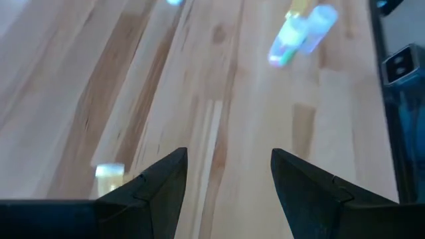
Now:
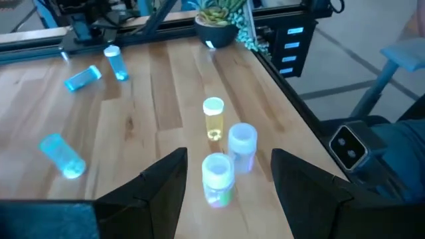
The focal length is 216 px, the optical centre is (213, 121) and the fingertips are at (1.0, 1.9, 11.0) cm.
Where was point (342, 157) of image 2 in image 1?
[390, 73]
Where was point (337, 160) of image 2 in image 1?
[383, 76]
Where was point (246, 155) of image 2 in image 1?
[315, 35]
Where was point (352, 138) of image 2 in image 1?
[410, 58]
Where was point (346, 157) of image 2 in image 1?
[393, 74]
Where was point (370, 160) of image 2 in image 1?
[413, 79]
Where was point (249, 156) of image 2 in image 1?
[317, 38]
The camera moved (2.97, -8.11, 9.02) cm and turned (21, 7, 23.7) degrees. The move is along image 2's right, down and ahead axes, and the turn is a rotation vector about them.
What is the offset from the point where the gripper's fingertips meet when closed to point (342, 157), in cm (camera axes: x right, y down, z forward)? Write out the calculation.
Match in image 1: (390, 73)
Lens distortion: small
Without the rotation = (390, 73) rotated by (-21, -7, -23.7) degrees = (327, 98)
Disparity in y = 98 - 157 = -59 px
Pixels from centre = 98 - 121 = -23 px
Depth = (focal length * move down - pixels from centre * move ahead) / disparity = (216 * (-8.11) - (-23) * 9.02) / (-59) = (-1751.76 - (-207.46)) / (-59) = -1544.3 / (-59) = 26.2 cm
Right of the camera = (x - centre x) * depth / focal length = (342 - 213) * 26.2 / 216 = 15.6 cm
Down from the camera = (y - centre y) * depth / focal length = (157 - 121) * 26.2 / 216 = 4.4 cm
From the fingertips = (right, down, depth) - fingertips = (15.6, 4.4, 26.2) - (1.0, 1.9, 11.0) = (14.6, 2.5, 15.2) cm
Between the fingers? no
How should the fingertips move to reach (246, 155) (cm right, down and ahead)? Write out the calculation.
Match in image 1: (315, 35)
Lens distortion: small
Without the rotation = (315, 35) rotated by (-21, -7, -23.7) degrees = (255, 94)
Disparity in y = 94 - 155 = -61 px
Pixels from centre = 94 - 121 = -27 px
Depth = (focal length * move down - pixels from centre * move ahead) / disparity = (216 * (-8.11) - (-27) * 9.02) / (-61) = (-1751.76 - (-243.54)) / (-61) = -1508.22 / (-61) = 24.7 cm
Right of the camera = (x - centre x) * depth / focal length = (246 - 213) * 24.7 / 216 = 3.8 cm
Down from the camera = (y - centre y) * depth / focal length = (155 - 121) * 24.7 / 216 = 3.9 cm
From the fingertips = (right, down, depth) - fingertips = (3.8, 3.9, 24.7) - (1.0, 1.9, 11.0) = (2.8, 2.0, 13.7) cm
Between the fingers? no
